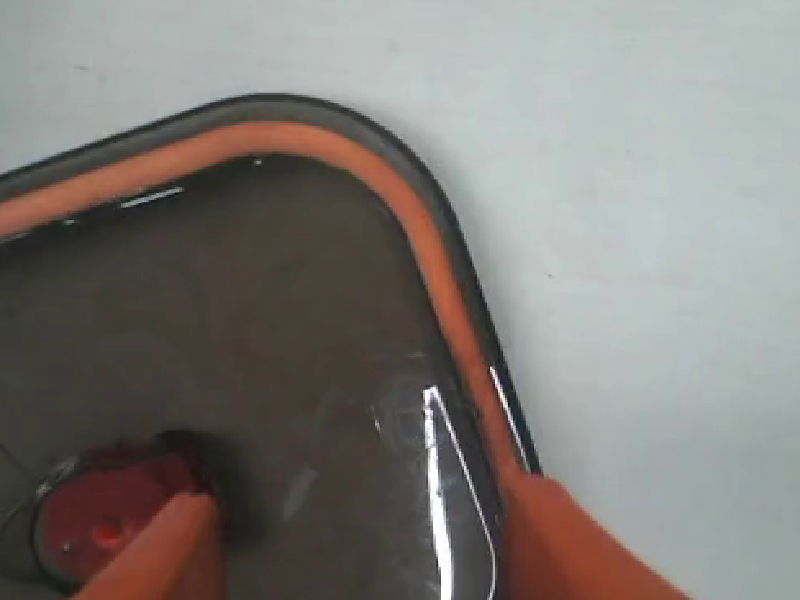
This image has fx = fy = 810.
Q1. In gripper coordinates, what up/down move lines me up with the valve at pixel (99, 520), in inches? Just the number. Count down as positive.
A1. 0.9

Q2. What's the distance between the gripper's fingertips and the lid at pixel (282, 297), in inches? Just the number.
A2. 2.8

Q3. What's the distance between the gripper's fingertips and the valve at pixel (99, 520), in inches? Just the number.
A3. 3.0

